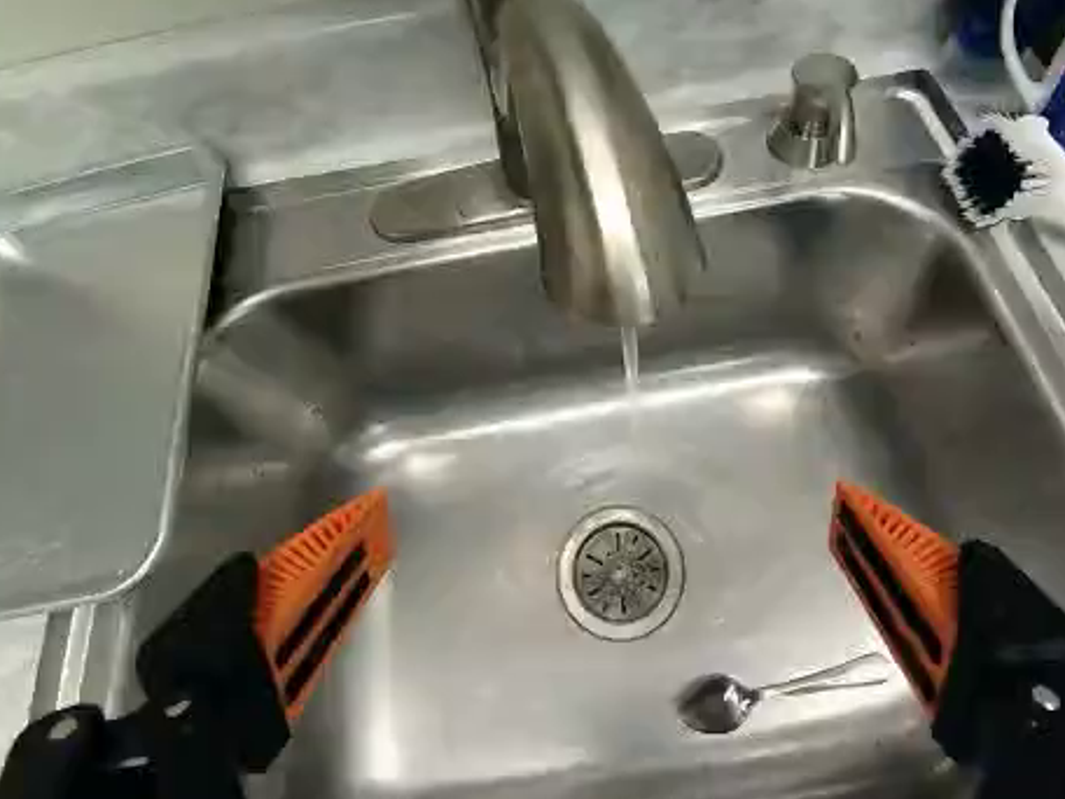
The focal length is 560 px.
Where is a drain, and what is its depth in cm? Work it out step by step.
Position in the image: (622, 557)
Edges: (621, 508), (621, 638)
Apparent size = 638 - 508 = 130 px
True size ≈ 11.0 cm
Depth = focal length × true size / apparent size = 560 × 11.0 / 130 = 47.4 cm
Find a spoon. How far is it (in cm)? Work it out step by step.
Position in the image: (715, 702)
Edges: (678, 709), (886, 680)
Apparent size = √((886 - 678)² + (709 - 680)²) = 210 px
True size ≈ 16.5 cm
Depth = focal length × true size / apparent size = 560 × 16.5 / 210 = 44.0 cm
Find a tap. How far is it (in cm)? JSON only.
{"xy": [580, 141], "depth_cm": 16.0}
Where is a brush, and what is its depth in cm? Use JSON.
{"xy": [1012, 171], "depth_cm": 33.5}
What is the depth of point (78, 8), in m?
0.349
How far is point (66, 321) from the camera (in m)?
0.386
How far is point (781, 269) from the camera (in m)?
0.451
